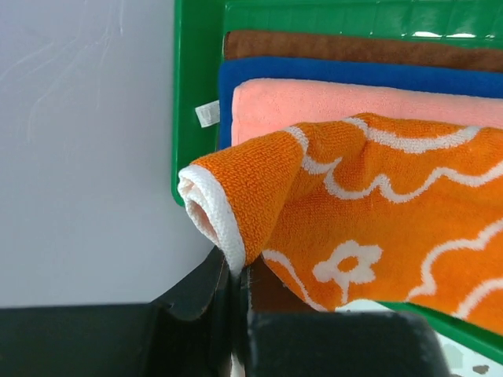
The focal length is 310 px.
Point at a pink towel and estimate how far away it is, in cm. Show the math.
Position in the image: (268, 105)
Endpoints: (233, 112), (474, 97)
Size in the image = sqrt((474 - 233)**2 + (112 - 97)**2) = 241 px
Actual size ~ 18.6 cm
Depth = focal length * actual size / size in the image = 310 * 18.6 / 241 = 23.9 cm
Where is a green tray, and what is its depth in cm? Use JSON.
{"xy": [460, 23], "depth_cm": 21.9}
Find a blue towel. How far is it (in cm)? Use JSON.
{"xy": [409, 78], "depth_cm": 21.8}
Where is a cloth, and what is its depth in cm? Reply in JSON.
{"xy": [241, 43], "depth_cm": 31.6}
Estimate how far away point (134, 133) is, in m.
0.33
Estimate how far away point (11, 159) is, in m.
0.25
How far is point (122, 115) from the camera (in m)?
0.31
